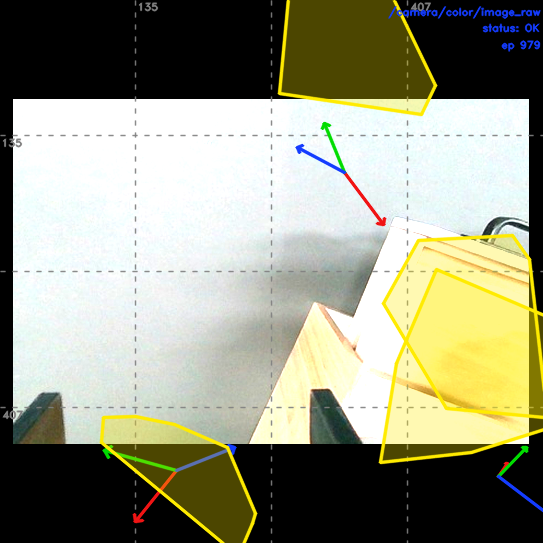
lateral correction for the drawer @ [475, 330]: right
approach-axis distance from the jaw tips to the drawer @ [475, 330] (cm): 29.0
